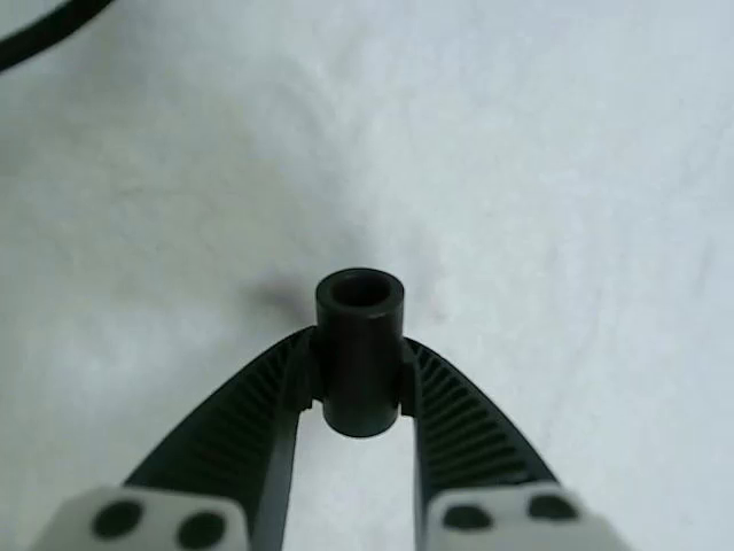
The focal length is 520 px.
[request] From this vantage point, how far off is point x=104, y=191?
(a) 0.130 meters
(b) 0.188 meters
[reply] (a)
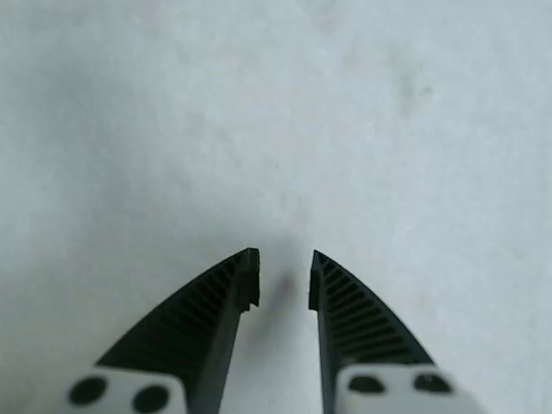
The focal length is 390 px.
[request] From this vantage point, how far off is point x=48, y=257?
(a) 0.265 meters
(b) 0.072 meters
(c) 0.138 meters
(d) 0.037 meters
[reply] (c)
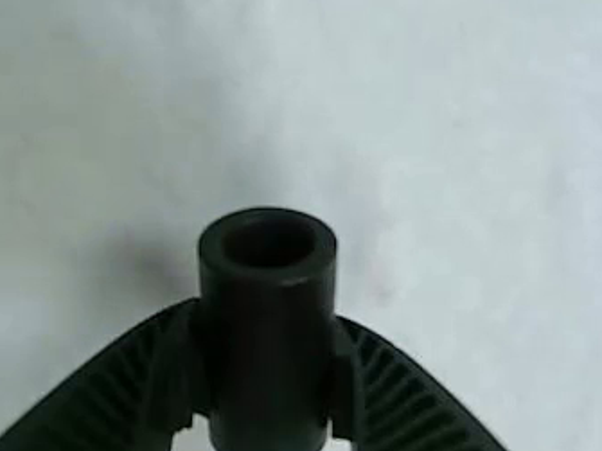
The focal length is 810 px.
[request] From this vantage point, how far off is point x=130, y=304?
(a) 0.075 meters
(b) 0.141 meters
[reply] (b)
